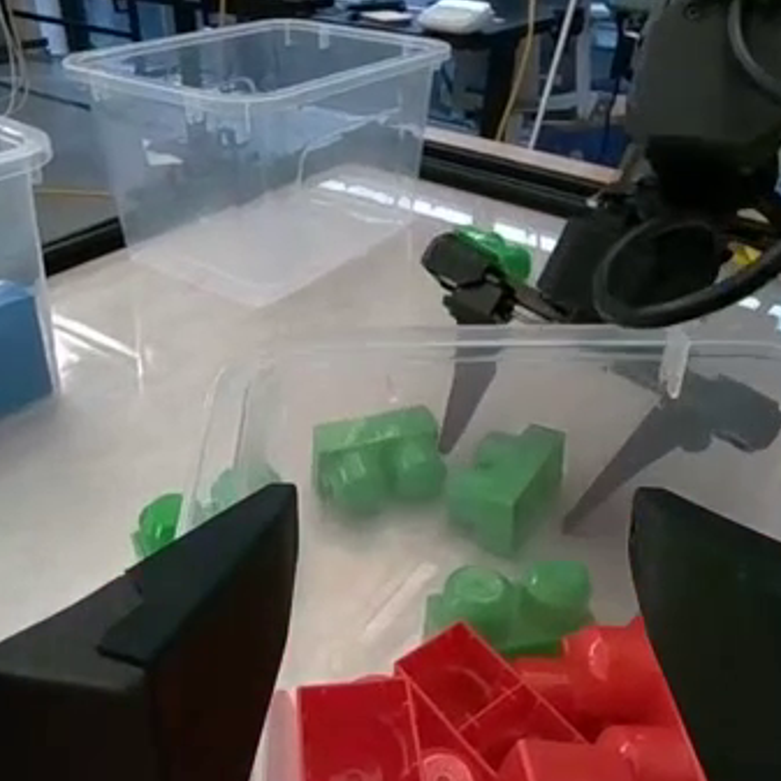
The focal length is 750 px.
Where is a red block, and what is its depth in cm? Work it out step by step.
Pixel: (358, 731)
Edge pixels: (302, 746), (415, 739)
Size in pixels = sqrt((415 - 302)**2 + (746 - 739)**2) = 113 px
Actual size ~ 3.4 cm
Distance = focal length * actual size / size in pixels = 750 * 3.4 / 113 = 22.6 cm
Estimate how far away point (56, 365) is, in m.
0.457
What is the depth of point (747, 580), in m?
0.075
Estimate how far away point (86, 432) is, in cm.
41.7
